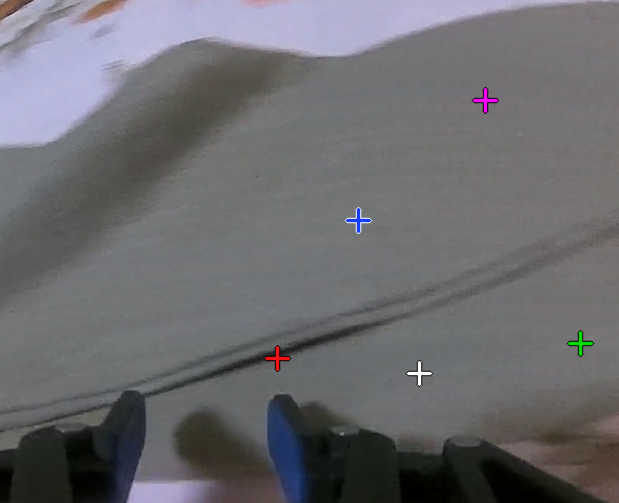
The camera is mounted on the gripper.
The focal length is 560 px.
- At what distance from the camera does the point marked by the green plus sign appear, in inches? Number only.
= 6.8
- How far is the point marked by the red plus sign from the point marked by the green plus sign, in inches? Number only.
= 4.2
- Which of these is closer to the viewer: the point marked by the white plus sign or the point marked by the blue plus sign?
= point marked by the white plus sign
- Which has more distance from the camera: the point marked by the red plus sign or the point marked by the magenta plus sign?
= point marked by the magenta plus sign
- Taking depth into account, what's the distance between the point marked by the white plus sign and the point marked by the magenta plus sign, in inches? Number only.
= 5.6
